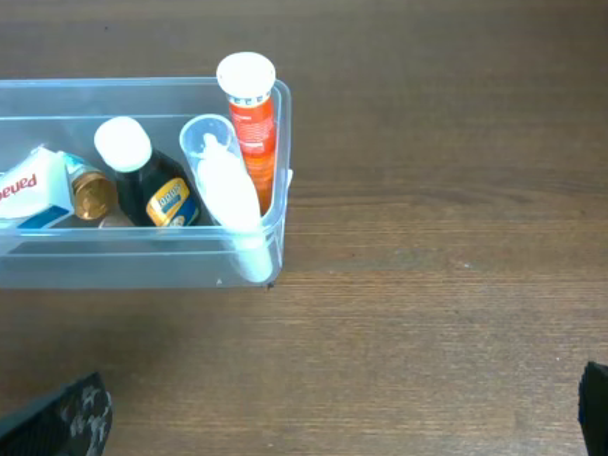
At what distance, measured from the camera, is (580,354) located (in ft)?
1.039

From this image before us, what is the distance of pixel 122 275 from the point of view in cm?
33.9

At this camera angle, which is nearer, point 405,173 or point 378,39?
point 405,173

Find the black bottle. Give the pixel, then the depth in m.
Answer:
[149,183], 0.318 m

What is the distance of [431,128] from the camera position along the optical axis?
0.434 m

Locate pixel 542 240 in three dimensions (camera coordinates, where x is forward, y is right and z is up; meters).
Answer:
(0.365, 0.197, -0.010)

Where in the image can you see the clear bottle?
(225,183)

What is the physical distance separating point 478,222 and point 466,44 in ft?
0.766

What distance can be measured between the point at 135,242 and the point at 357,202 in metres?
0.187

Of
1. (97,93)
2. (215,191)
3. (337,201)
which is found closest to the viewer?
(215,191)

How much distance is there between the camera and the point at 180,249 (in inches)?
11.50

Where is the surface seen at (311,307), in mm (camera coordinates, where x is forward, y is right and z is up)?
(347, 6, -61)

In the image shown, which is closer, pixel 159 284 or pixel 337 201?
pixel 159 284

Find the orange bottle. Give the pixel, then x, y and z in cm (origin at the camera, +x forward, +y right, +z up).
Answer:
(253, 119), at (29.1, -3.2, 6.9)

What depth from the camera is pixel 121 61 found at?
50.6 cm

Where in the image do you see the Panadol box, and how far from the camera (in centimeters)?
[9,195], 33.9 centimeters

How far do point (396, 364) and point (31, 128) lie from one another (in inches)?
13.44

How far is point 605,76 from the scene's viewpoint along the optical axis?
1.505 ft

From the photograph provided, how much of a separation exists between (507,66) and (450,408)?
0.360 m

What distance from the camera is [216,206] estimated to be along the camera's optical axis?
28.0 cm

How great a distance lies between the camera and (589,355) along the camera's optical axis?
31.6 cm
